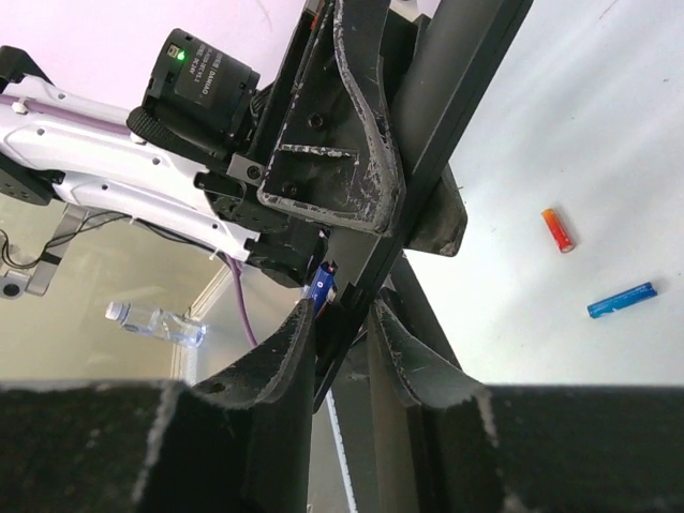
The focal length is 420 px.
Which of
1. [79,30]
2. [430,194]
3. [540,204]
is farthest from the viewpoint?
[79,30]

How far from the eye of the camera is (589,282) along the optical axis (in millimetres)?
314

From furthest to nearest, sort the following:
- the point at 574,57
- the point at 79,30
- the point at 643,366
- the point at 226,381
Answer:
the point at 79,30
the point at 574,57
the point at 643,366
the point at 226,381

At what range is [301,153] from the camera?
14.8cm

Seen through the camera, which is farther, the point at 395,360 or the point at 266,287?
the point at 266,287

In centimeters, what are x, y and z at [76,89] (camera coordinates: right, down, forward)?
(-40.6, -25.6, 64.1)

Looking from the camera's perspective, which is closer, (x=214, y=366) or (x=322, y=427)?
(x=322, y=427)

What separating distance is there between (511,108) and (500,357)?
26.7 cm

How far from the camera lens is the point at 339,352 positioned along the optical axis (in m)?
0.14

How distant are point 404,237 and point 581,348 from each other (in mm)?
243

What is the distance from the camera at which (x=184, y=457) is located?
0.03 m

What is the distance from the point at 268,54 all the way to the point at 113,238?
0.68 m

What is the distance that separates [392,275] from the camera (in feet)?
1.62

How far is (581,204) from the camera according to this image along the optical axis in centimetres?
34.3

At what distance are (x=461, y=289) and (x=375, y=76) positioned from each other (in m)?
0.31

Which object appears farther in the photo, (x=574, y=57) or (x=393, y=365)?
(x=574, y=57)

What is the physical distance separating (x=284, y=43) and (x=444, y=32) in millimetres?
603

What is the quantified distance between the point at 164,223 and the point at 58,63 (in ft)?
1.29

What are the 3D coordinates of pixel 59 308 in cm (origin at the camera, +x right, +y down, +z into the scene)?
(-76.8, 14.3, 113.5)

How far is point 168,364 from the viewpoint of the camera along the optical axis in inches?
38.51

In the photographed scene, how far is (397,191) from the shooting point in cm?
11.6

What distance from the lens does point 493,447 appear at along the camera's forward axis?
3.1cm

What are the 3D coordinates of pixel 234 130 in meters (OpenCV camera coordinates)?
(-0.060, -0.070, 0.234)
